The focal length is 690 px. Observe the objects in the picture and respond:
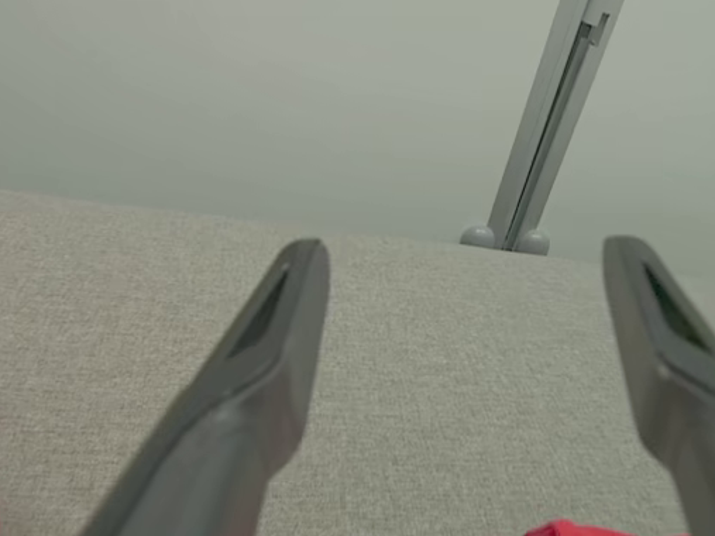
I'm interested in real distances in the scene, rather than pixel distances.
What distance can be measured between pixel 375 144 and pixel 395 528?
20.46 inches

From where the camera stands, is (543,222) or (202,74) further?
(543,222)

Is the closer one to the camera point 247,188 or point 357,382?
point 357,382

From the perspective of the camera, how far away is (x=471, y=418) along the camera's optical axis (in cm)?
31.4

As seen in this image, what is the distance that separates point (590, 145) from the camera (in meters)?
0.757

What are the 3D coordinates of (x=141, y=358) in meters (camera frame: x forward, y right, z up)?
(0.319, -0.090, -0.038)

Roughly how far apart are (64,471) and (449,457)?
0.140m

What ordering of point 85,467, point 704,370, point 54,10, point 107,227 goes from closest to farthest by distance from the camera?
point 704,370, point 85,467, point 107,227, point 54,10

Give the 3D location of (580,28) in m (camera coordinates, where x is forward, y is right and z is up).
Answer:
(0.687, 0.232, 0.252)

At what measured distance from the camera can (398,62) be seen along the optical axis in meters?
0.688

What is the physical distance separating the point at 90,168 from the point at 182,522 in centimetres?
70.7

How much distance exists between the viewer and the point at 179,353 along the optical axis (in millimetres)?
325

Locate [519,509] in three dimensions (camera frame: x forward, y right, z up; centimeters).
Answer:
(27.3, 6.4, -9.5)

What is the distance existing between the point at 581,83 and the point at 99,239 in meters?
0.524

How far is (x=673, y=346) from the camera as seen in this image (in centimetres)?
7.7

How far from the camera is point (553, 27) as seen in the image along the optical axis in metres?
0.679

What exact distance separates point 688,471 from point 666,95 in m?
0.760

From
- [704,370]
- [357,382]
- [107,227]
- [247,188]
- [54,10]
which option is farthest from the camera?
[247,188]

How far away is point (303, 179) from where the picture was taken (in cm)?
74.3

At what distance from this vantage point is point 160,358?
0.320 meters

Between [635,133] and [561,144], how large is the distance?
0.090 metres

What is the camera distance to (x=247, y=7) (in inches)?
25.68

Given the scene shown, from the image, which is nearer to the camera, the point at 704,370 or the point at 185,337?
the point at 704,370
